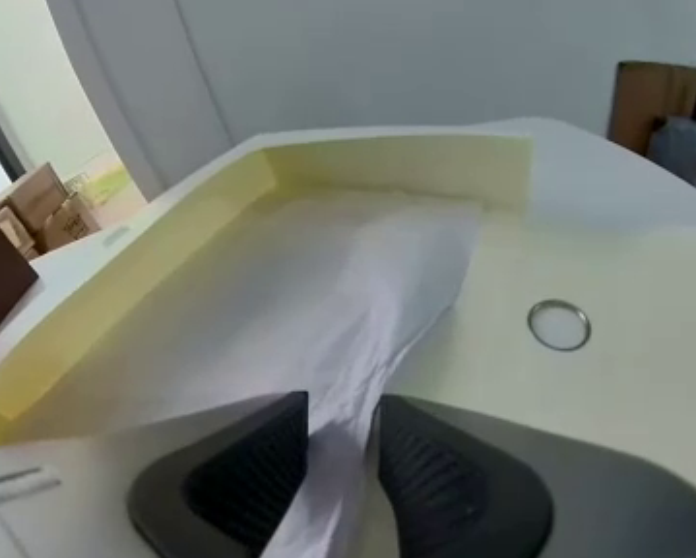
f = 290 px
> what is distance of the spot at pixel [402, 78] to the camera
0.701 m
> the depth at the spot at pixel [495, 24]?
0.589 m
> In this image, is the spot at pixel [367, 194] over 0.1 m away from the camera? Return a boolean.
true
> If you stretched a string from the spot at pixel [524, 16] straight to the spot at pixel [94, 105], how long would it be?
1.319 m
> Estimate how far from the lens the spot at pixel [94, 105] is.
0.641 m
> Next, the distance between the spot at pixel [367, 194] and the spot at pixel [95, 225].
1.462 m
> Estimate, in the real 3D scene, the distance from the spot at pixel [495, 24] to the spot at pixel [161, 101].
0.985 m
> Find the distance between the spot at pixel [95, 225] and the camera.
1.074 m
